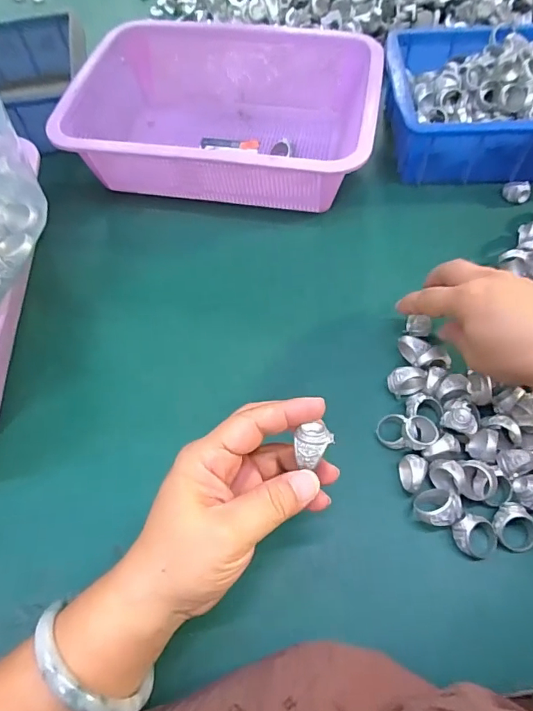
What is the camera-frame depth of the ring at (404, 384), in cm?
35.7
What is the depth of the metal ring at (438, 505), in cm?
31.0
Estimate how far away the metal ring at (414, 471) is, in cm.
32.2
